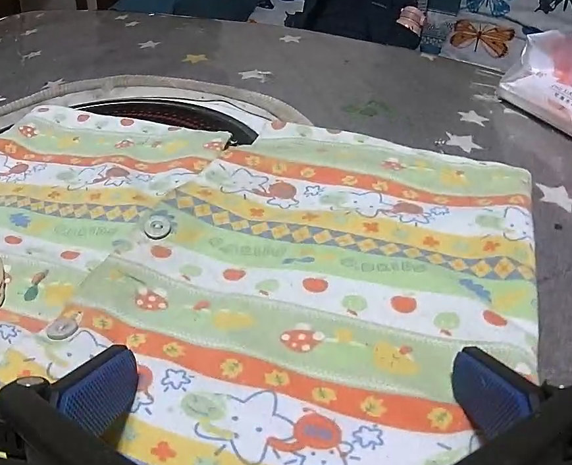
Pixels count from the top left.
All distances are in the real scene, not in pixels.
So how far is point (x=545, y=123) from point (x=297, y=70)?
approximately 7.9 inches
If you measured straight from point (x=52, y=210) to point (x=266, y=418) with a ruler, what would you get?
approximately 6.4 inches
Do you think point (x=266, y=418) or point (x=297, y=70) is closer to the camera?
point (x=266, y=418)
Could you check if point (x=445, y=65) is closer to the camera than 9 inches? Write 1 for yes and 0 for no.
0
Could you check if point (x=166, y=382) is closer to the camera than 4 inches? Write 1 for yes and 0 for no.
0
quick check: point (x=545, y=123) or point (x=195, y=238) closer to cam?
point (x=195, y=238)
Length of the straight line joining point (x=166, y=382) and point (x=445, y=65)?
approximately 15.0 inches
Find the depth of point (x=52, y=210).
approximately 9.2 inches
